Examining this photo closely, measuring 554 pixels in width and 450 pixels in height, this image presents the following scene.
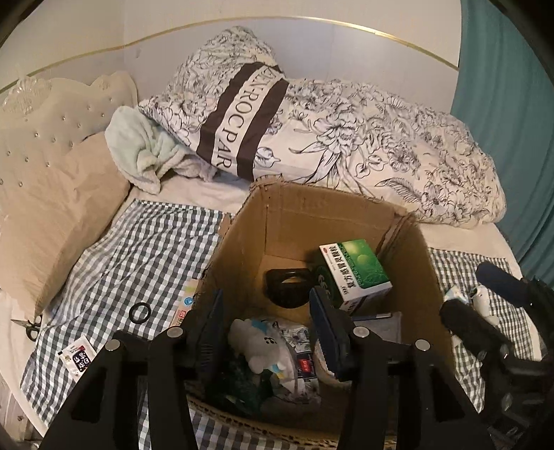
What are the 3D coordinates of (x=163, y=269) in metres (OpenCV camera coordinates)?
(-0.193, 0.075, 0.332)

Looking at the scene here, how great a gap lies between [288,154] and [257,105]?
12.7cm

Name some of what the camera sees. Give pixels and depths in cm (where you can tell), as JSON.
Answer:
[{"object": "white plush toy", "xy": [256, 347], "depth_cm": 20.2}, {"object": "black ring", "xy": [139, 312]}, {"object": "flat packet", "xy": [184, 304], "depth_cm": 29.2}, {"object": "open cardboard box", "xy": [345, 212], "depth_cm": 29.2}, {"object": "floral duvet", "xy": [381, 141], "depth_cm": 44.6}, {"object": "green medicine box", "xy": [356, 269], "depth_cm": 26.8}]

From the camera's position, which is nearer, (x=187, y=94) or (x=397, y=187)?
(x=397, y=187)

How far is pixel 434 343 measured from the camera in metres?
0.150

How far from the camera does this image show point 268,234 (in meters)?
0.349

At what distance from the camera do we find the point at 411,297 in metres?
0.218

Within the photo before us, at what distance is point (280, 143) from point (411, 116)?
50.0cm

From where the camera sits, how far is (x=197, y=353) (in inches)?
2.52

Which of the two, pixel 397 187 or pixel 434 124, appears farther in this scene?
pixel 434 124

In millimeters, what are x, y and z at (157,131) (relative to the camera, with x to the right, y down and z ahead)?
(-323, -262, 497)

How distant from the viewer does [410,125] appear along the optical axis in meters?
0.560

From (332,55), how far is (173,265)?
1.135 m

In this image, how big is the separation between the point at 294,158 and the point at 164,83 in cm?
124.4

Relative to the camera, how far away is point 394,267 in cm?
28.5

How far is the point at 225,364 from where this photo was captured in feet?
0.677

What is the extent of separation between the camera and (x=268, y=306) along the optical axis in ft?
1.001

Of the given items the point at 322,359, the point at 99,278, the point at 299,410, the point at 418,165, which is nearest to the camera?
the point at 299,410
